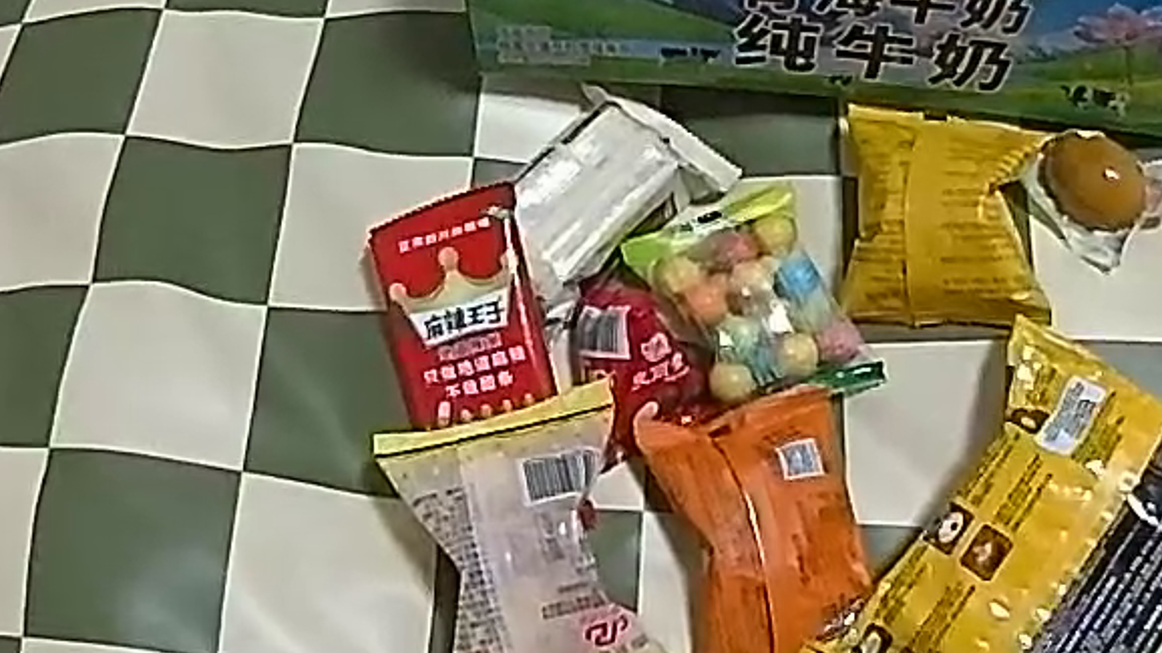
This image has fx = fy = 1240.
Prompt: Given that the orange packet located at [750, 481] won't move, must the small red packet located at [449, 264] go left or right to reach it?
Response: right

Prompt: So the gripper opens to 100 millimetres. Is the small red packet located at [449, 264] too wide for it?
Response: nope

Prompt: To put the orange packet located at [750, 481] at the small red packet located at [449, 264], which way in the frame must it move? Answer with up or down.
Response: up

